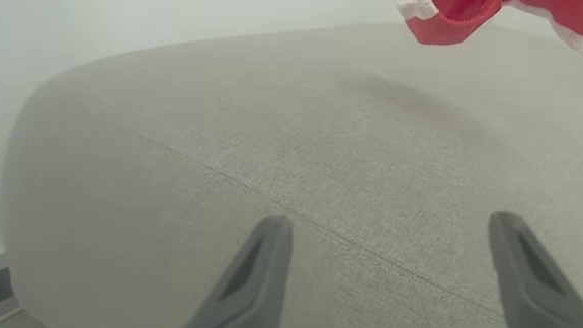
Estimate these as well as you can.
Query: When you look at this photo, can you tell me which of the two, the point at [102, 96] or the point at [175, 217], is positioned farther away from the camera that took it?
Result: point at [102, 96]
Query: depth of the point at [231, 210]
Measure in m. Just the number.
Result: 0.343
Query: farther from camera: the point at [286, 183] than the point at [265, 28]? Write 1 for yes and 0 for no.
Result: 0
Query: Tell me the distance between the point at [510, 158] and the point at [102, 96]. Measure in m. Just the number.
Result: 0.323
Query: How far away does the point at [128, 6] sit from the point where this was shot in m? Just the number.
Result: 0.640
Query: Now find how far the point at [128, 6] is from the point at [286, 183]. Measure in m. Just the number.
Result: 0.412
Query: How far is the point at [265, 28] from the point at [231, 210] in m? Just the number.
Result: 0.555
